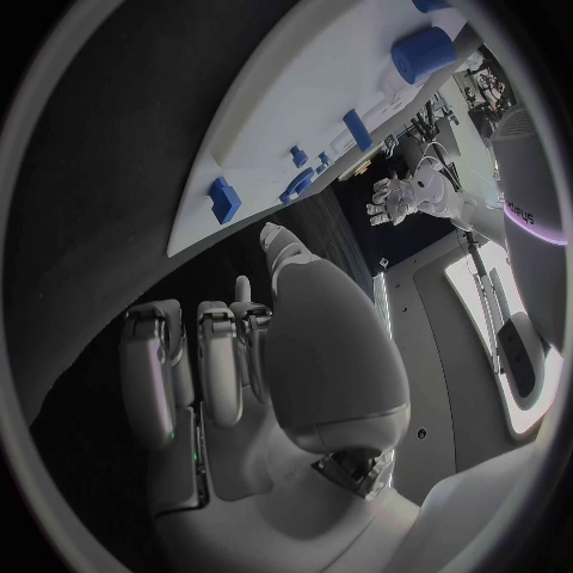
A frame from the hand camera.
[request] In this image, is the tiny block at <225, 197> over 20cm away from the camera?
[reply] No.
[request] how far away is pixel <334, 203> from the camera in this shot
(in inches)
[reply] 92.8in.
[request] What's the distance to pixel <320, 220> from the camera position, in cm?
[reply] 148.7cm.
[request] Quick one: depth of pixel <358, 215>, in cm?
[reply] 270.7cm.
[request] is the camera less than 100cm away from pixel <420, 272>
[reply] No.
